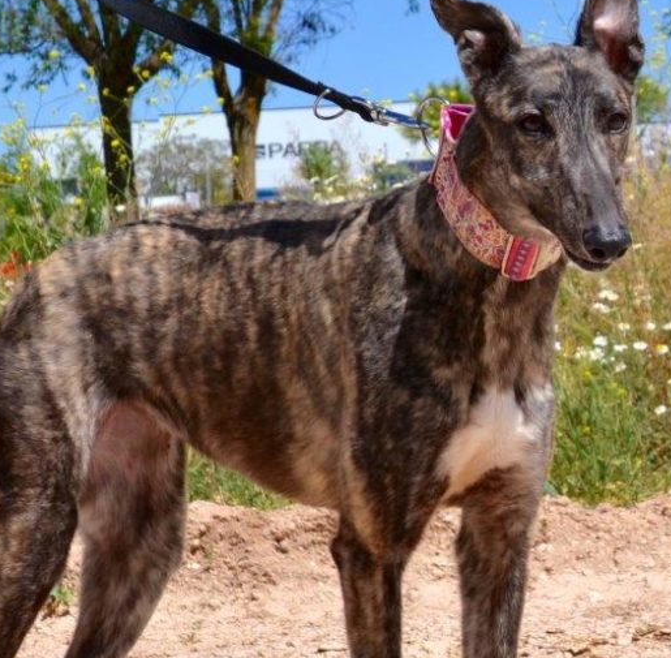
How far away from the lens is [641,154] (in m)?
11.3

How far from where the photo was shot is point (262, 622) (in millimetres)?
7011

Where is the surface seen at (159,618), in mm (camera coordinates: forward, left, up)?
(7043, 715, -1174)

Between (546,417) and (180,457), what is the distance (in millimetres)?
1263

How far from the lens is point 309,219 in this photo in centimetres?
450

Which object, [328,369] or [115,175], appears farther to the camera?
[115,175]

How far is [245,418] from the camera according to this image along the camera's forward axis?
4421 millimetres

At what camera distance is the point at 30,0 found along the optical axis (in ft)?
87.3

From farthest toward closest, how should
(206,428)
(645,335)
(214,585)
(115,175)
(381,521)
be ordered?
(115,175), (645,335), (214,585), (206,428), (381,521)

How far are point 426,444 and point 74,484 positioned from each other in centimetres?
109

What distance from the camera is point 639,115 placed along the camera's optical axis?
1152 centimetres

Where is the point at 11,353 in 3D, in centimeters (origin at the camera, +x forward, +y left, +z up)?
(450, 84, -6)

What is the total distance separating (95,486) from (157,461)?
0.60 feet

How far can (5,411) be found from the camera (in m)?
4.45

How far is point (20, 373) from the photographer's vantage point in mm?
4464

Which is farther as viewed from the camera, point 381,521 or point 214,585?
point 214,585

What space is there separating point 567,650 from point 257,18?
23.8 meters

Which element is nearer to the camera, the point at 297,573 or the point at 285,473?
the point at 285,473

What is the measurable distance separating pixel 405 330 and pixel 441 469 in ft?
1.05

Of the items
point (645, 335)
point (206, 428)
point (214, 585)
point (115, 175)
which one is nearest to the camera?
point (206, 428)

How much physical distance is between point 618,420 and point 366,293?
15.7 ft

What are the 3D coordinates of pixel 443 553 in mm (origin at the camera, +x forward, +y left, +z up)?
(7589, -472, -976)

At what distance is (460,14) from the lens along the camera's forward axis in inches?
152
